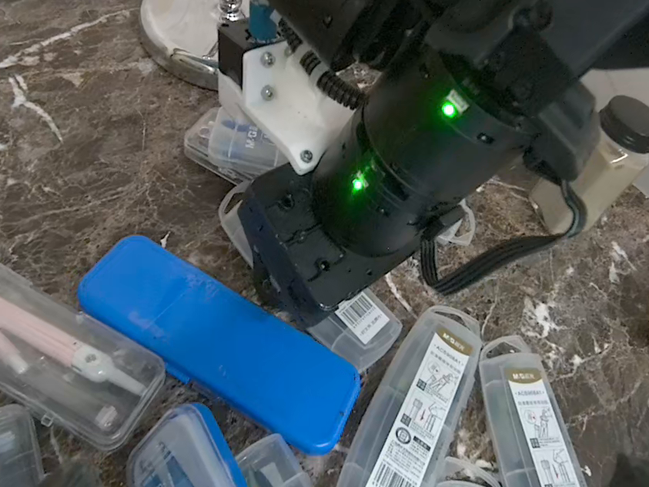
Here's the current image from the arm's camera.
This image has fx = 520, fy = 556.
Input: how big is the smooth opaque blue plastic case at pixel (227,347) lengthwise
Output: About 15.7 cm
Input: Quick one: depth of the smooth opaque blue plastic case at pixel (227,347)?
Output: About 27.5 cm
